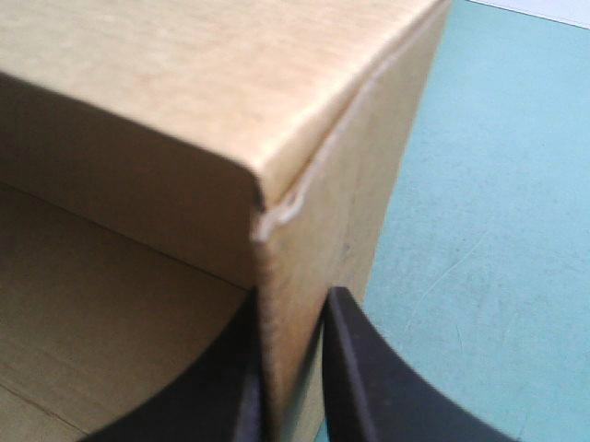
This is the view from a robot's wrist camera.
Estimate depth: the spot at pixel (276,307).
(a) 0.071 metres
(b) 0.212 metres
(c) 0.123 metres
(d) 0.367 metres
(a)
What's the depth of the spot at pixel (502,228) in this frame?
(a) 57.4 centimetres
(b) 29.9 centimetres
(b)
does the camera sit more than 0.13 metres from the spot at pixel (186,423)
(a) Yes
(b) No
(b)
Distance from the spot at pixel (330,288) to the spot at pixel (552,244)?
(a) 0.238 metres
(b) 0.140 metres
(a)
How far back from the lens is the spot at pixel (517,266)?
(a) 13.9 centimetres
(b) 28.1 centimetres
(b)
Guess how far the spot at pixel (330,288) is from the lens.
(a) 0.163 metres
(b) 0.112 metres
(b)
